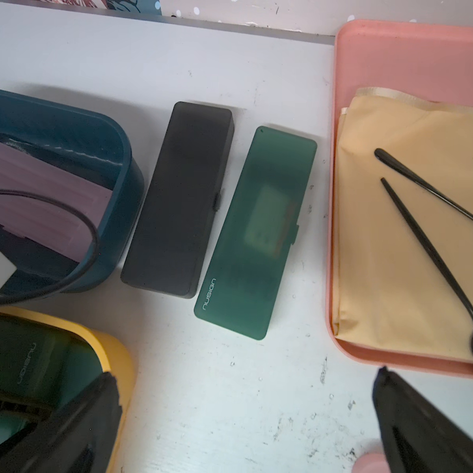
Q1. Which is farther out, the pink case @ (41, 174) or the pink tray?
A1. pink tray

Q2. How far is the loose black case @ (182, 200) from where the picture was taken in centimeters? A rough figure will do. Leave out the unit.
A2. 27

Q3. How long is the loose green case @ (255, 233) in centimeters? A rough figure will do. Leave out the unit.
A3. 20

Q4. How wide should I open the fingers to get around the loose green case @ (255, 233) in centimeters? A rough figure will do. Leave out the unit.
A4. 7

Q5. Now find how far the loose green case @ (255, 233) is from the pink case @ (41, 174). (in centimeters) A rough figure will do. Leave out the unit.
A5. 23

